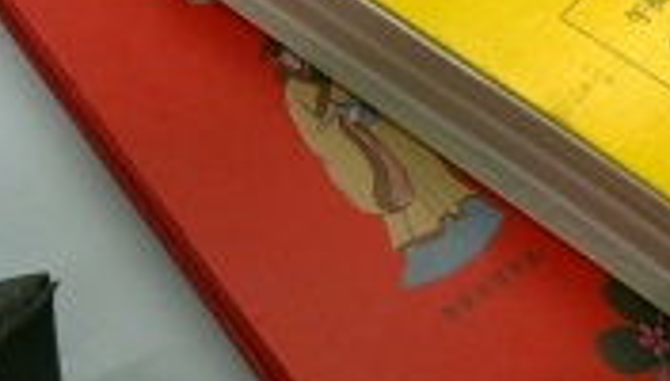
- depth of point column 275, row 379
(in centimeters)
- Maybe 10.7 cm.
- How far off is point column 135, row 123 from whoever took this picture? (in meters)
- Point column 135, row 123 sits about 0.117 m away.
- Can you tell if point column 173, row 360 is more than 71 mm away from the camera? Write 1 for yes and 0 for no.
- 1
